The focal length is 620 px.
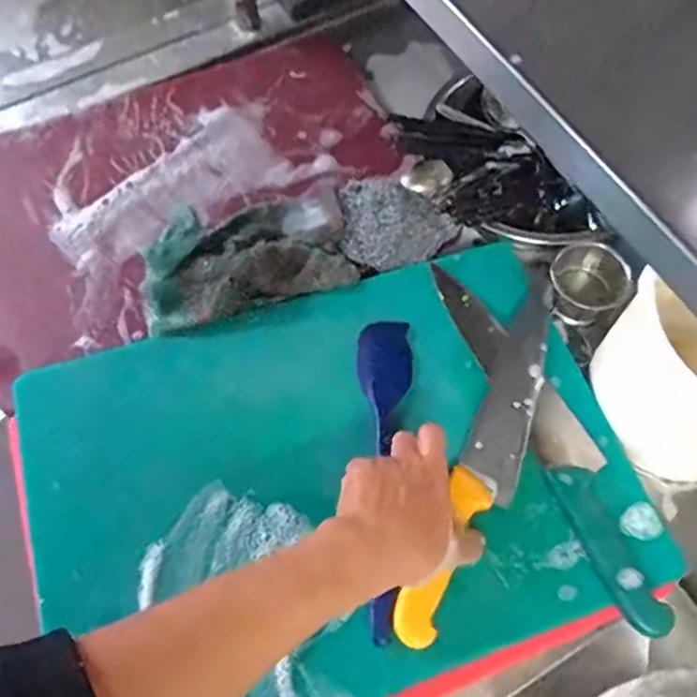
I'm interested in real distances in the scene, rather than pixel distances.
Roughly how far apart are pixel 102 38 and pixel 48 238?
33.4cm

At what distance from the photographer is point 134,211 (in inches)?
26.79

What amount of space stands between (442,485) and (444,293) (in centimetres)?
22.0

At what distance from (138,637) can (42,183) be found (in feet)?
1.832

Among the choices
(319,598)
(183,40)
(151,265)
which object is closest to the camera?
(319,598)

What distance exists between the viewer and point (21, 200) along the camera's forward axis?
69.0 cm

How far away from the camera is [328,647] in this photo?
470mm

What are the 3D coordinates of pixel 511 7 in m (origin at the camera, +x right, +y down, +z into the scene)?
(0.121, -0.253, 0.461)

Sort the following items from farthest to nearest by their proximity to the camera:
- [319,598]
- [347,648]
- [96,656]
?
[347,648] → [319,598] → [96,656]

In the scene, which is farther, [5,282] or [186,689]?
[5,282]

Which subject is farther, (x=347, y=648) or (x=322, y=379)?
(x=322, y=379)

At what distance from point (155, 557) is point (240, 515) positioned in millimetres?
74

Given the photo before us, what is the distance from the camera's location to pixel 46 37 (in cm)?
86.6

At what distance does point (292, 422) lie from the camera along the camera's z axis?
549mm

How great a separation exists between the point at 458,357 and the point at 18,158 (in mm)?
544

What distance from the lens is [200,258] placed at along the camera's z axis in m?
0.600

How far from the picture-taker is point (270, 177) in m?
0.711

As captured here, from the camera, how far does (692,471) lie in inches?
21.84

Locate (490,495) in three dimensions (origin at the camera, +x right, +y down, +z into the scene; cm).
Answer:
(11.7, 12.1, 51.5)

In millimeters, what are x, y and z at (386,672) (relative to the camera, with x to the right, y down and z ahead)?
(28, 242, 466)

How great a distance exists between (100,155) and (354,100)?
1.013 feet

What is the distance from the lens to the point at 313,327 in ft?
1.946

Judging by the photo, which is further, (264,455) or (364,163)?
(364,163)
